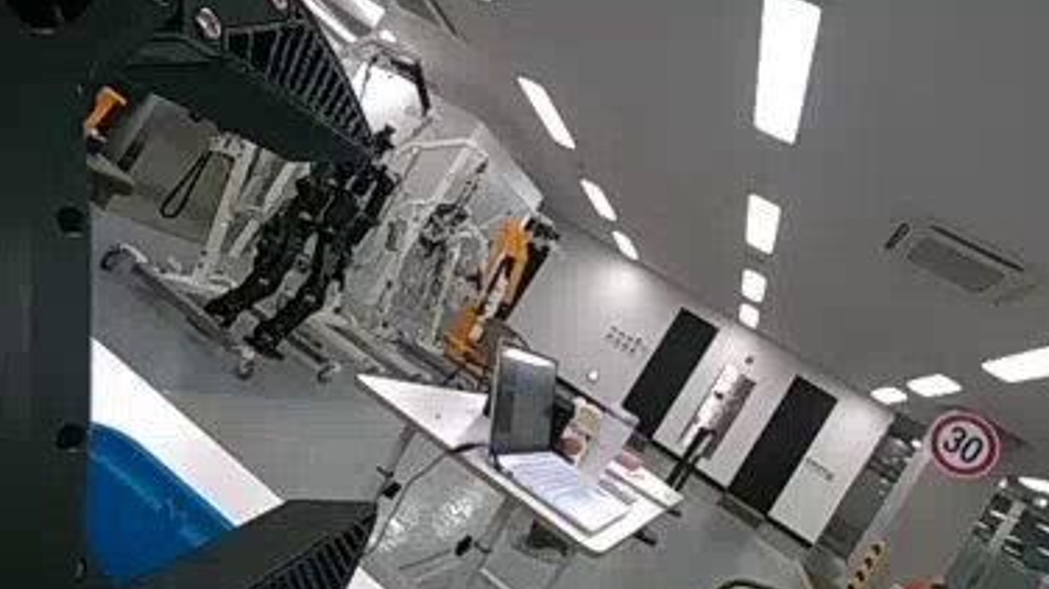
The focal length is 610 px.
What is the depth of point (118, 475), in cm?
28.3
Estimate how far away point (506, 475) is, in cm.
111.5
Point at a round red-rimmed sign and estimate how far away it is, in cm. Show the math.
Pixel: (963, 436)
Edge pixels: (933, 445), (1000, 445)
Size in pixels = 1000 − 933 = 67 px
Real size ≈ 47.3 cm
Depth = focal length × real size ÷ size in pixels = 610 × 47.3 ÷ 67 = 430.6 cm
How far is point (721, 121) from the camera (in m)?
4.054
